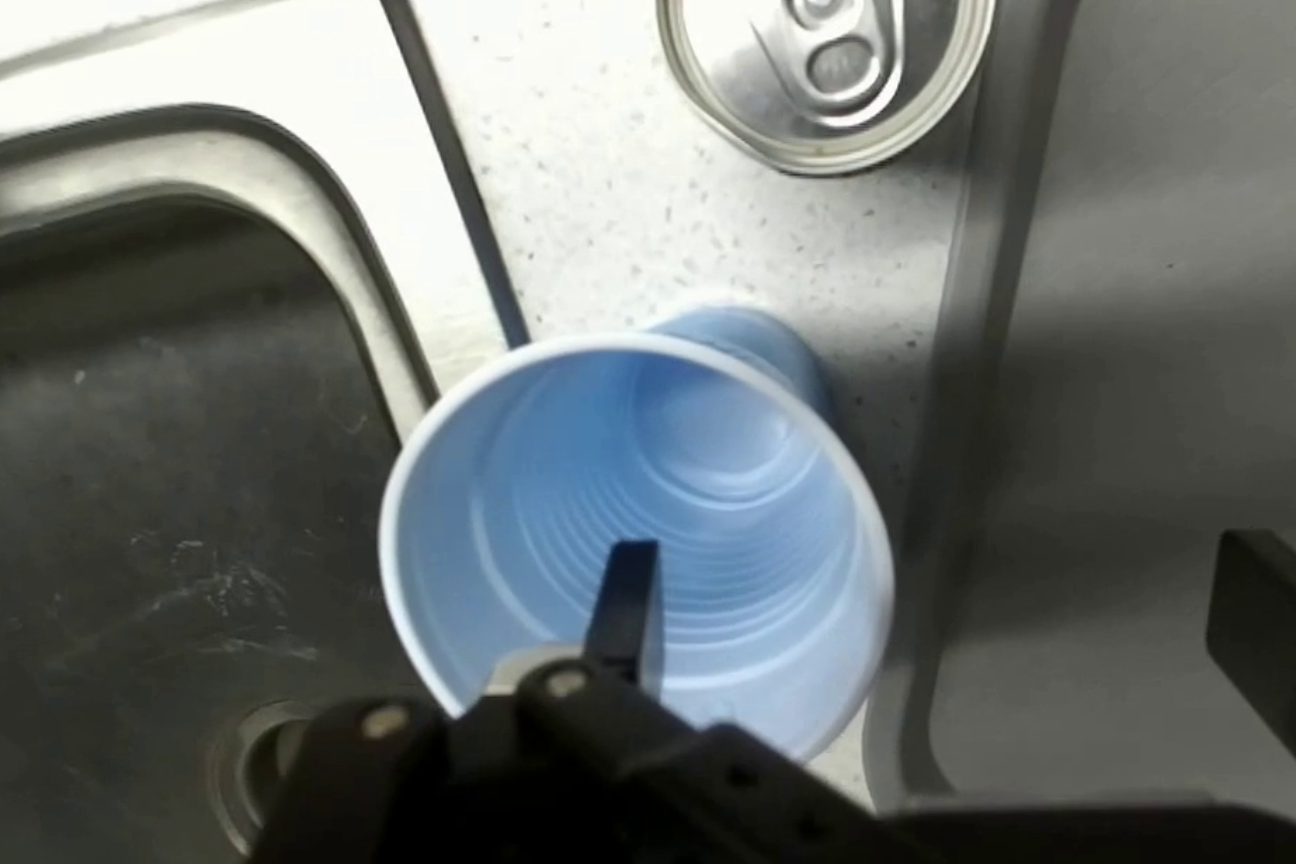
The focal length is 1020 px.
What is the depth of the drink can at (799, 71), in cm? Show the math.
Actual span ≈ 4.8 cm
Edge pixels: (671, 71), (975, 71)
Span in the image = 975 - 671 = 304 px
Distance from the camera = focal length × actual span / span in the image = 1020 × 4.8 / 304 = 16.1 cm
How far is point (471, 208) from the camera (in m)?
0.281
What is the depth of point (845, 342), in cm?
28.4
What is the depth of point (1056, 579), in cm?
29.6
